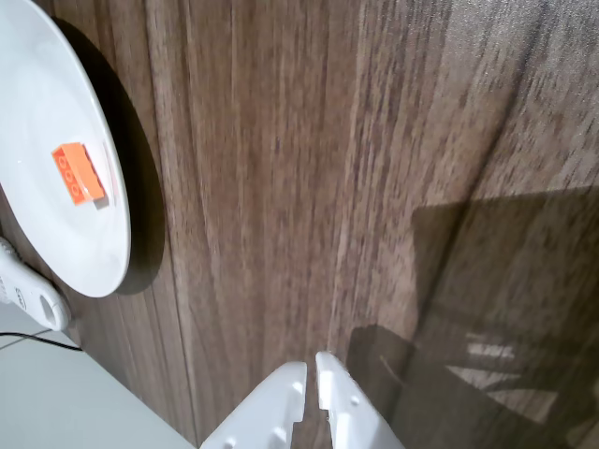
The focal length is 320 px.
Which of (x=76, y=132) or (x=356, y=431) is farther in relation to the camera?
(x=76, y=132)

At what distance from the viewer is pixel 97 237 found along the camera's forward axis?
232 millimetres

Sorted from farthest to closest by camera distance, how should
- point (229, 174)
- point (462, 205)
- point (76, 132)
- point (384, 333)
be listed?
point (76, 132) → point (229, 174) → point (384, 333) → point (462, 205)

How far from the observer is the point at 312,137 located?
0.12 metres

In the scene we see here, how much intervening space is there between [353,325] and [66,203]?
233mm

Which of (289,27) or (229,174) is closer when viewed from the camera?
(289,27)

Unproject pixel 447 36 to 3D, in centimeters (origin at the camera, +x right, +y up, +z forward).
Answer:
(4.7, 5.6, 8.8)

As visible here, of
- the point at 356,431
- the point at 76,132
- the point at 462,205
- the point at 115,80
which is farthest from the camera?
the point at 76,132

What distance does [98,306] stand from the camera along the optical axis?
1.009ft

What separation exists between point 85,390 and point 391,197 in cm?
37.8

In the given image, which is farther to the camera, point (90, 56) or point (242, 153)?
point (90, 56)

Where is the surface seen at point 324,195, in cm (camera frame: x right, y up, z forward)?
(2.0, 1.9, 12.6)

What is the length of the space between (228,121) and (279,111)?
27mm

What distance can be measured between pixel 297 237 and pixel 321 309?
0.114ft

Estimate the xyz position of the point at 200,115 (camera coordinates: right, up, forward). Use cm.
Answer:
(-3.4, 6.0, 15.1)

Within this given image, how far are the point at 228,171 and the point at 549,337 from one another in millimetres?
133

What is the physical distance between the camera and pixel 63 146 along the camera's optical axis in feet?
0.63

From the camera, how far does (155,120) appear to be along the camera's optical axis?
170 mm

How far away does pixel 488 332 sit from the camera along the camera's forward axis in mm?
107

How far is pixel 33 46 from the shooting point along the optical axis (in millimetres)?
188

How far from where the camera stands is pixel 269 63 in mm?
122

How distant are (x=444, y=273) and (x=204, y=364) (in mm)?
173

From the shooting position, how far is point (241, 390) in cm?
20.8
